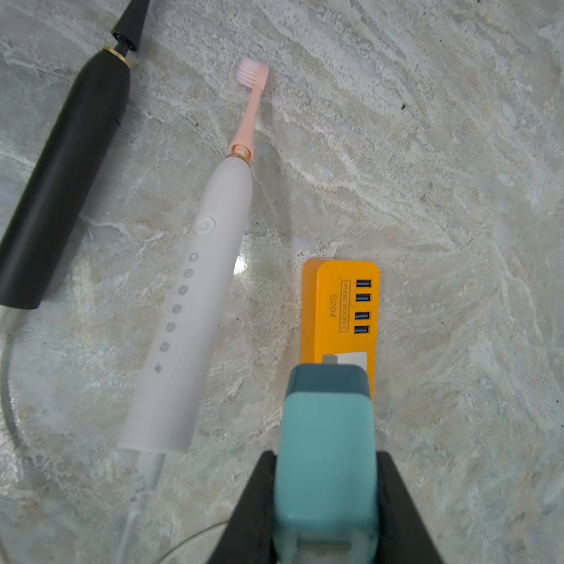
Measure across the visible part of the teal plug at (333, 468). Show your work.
Actual size ≈ 2.5 cm
Edge pixels: (275, 468), (376, 468)
Apparent size = 376 - 275 = 101 px
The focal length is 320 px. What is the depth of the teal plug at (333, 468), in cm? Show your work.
Distance = focal length · actual size / apparent size = 320 · 2.5 / 101 = 7.9 cm
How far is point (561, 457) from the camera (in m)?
0.40
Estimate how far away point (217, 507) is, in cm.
23.7
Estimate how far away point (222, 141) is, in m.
0.21
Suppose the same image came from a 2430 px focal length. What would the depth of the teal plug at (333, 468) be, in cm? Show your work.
Distance = focal length · actual size / apparent size = 2430 · 2.5 / 101 = 60.1 cm
